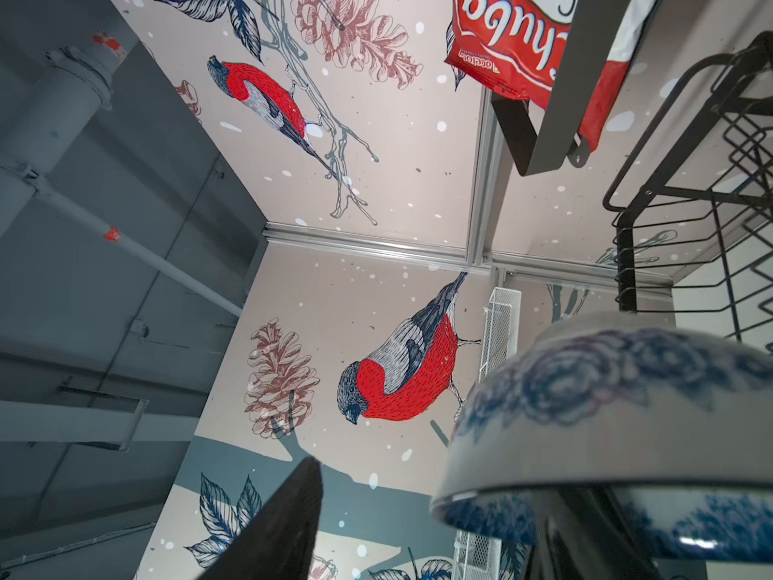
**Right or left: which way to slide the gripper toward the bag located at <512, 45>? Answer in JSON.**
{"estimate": "right"}

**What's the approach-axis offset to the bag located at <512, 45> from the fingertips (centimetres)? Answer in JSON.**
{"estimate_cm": 27.7}

